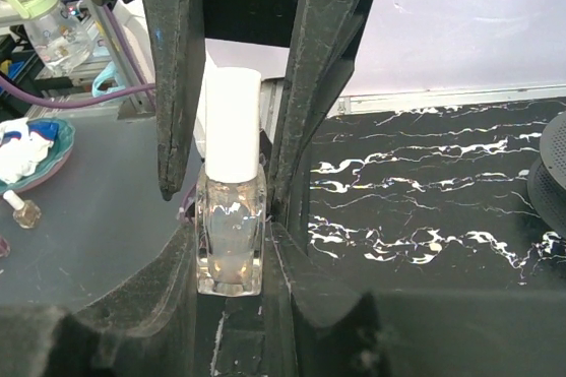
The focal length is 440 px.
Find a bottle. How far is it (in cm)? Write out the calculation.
Location: (232, 182)
Edges: (230, 68), (230, 296)
Apparent size = 296 - 68 = 228 px
Actual size: about 6.7 cm
Distance = focal length * actual size / apparent size = 440 * 6.7 / 228 = 12.9 cm
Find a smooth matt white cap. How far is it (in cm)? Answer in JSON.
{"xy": [10, 197], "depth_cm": 66.3}
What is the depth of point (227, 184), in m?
0.126
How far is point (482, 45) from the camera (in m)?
0.715
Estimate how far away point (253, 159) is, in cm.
12.7
